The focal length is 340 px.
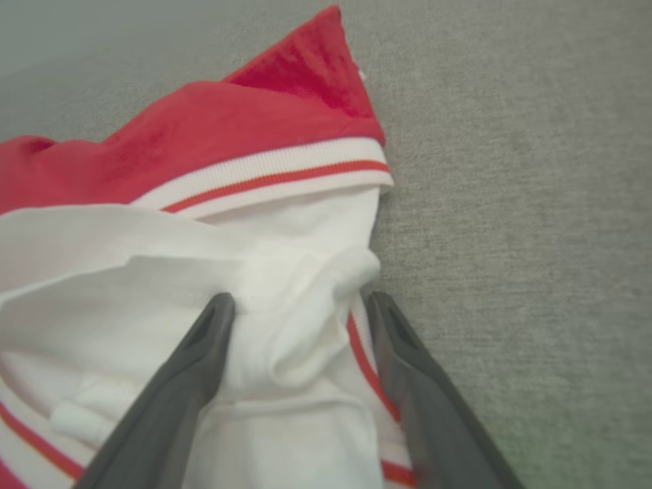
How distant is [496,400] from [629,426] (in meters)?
0.026

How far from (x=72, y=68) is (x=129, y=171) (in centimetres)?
24.3

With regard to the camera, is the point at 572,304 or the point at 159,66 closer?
the point at 572,304

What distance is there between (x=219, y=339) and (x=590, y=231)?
4.06 inches

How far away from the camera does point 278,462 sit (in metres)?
0.073

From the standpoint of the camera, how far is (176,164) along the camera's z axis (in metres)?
0.111

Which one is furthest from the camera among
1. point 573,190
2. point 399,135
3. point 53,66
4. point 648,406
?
point 53,66

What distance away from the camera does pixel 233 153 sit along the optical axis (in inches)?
4.27

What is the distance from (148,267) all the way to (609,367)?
0.394ft

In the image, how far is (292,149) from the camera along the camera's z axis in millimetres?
108

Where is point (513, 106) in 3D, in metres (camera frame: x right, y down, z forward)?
(0.066, -0.049, 0.127)

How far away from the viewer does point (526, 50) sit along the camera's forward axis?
146 mm

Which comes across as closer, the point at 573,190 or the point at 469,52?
the point at 573,190

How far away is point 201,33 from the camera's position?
23.7cm

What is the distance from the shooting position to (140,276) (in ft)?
0.308

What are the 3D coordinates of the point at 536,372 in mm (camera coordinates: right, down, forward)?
(49, 30, 79)

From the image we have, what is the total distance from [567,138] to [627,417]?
83 mm

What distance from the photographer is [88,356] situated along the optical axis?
0.087 m

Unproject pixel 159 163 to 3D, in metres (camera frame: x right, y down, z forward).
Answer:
(-0.059, -0.029, 0.115)

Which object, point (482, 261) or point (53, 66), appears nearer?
point (482, 261)

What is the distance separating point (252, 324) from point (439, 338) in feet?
0.162

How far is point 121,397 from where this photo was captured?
82 mm

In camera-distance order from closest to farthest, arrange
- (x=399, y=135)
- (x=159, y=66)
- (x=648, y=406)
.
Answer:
(x=648, y=406) → (x=399, y=135) → (x=159, y=66)
